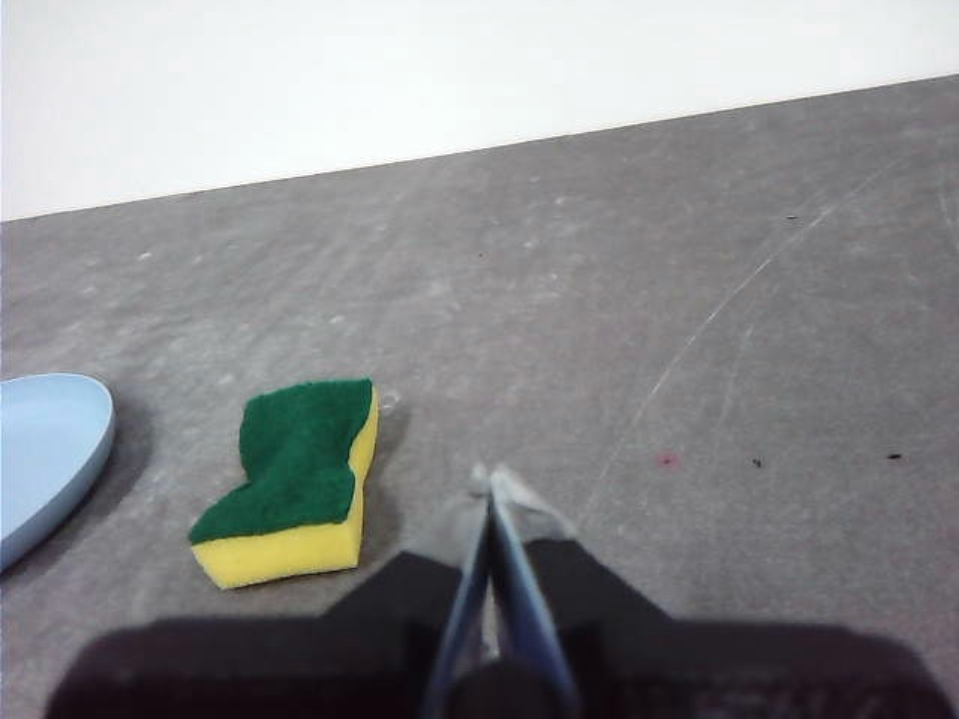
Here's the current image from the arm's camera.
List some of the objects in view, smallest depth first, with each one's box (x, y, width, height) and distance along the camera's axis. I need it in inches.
green and yellow sponge: [189, 379, 189, 210], 12.1 in
light blue plate: [0, 373, 114, 198], 16.4 in

